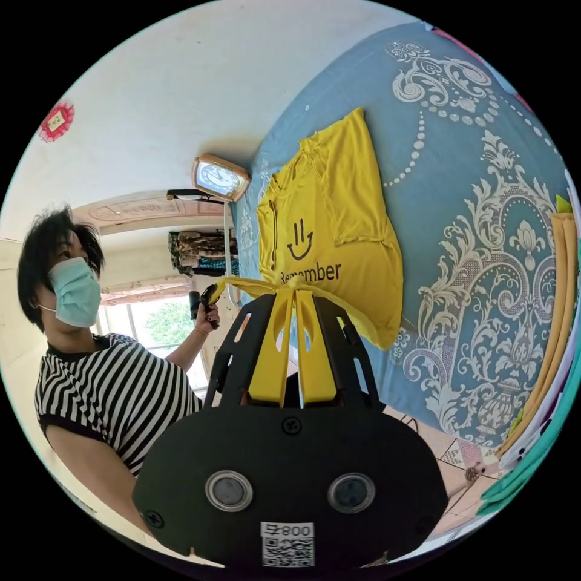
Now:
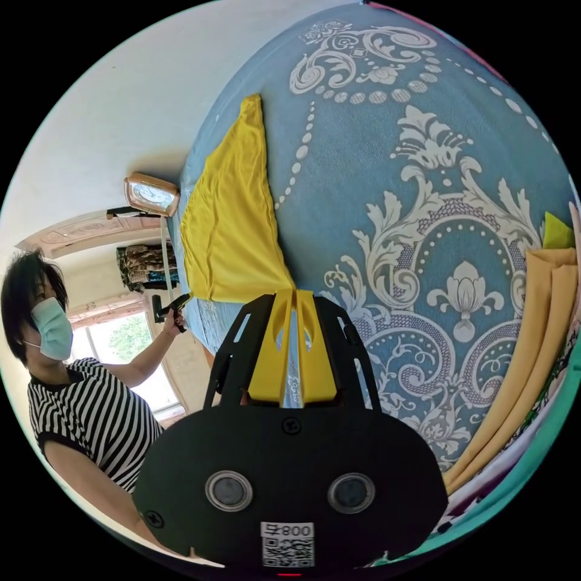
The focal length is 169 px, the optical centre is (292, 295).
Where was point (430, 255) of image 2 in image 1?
[507, 216]
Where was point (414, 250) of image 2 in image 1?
[499, 213]
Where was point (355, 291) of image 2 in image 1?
[467, 239]
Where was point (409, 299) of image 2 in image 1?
[500, 243]
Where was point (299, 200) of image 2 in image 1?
[421, 177]
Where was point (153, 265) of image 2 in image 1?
[205, 251]
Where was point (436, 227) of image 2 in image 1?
[508, 200]
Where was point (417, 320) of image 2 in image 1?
[506, 256]
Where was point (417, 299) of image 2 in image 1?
[504, 243]
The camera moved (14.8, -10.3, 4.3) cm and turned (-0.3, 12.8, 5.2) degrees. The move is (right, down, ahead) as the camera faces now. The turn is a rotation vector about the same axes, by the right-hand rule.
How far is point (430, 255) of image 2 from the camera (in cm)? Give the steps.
In image 1: (507, 216)
Lens distortion: too large to triangulate
Estimated depth ≈ 11.0 cm
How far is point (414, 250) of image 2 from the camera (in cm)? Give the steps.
In image 1: (499, 213)
Lens distortion: too large to triangulate
Estimated depth ≈ 11.9 cm
